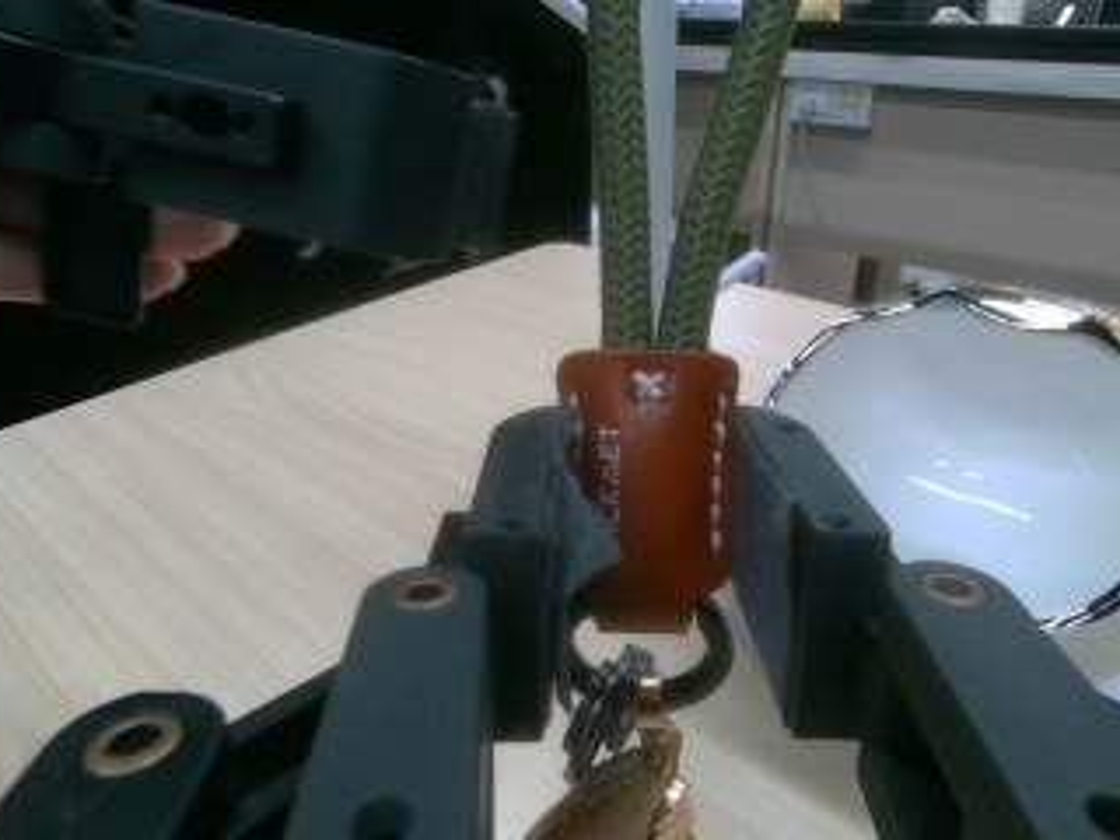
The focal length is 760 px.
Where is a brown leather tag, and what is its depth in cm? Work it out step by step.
Location: (645, 397)
Opposite edges: (647, 351), (647, 631)
Apparent size = 631 - 351 = 280 px
Actual size ≈ 3.1 cm
Distance = focal length · actual size / apparent size = 760 · 3.1 / 280 = 8.4 cm
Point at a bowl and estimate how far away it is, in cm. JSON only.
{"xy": [1027, 449], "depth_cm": 26.0}
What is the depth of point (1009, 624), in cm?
6.3
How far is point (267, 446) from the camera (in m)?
0.389
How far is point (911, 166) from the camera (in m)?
1.487
